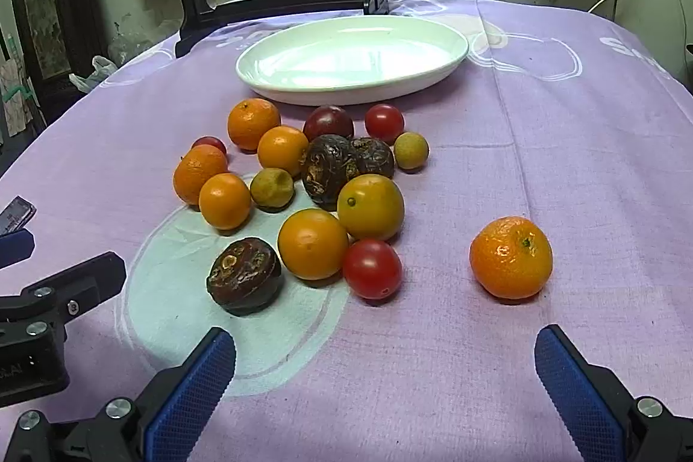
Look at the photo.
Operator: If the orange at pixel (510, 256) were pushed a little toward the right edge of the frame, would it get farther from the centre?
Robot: yes
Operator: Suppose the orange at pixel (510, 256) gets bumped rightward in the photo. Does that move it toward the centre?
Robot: no
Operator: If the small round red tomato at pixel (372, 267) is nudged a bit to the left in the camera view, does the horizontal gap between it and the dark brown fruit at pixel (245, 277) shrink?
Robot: yes
